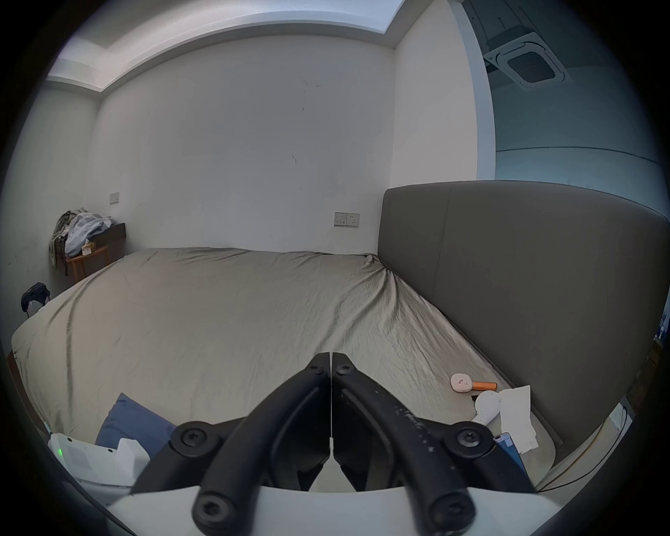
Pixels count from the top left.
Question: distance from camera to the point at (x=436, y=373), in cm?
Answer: 40.4cm

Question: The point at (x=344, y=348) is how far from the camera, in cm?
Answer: 49.6cm

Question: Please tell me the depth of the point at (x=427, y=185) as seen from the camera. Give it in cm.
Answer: 77.2cm

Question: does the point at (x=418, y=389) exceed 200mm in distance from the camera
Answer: Yes

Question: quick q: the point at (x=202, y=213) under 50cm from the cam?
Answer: No

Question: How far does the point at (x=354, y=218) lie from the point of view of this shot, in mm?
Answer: 1366mm

